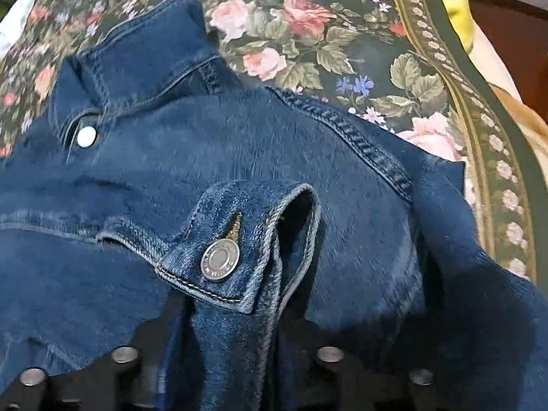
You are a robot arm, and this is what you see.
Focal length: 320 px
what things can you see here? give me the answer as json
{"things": ["denim garment", "collar", "cuff", "metal buttons", "floral fabric", "black gripper"]}
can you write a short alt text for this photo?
gripper at the cuff of a blue denim garment
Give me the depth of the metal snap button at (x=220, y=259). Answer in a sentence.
Its depth is about 111mm.
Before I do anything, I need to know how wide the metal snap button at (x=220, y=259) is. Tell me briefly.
17mm, roughly.
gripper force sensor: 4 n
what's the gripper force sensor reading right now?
the gripper force sensor reads 4 n.
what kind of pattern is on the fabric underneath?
it has a floral print with pink roses, green leaves and small blue flowers.
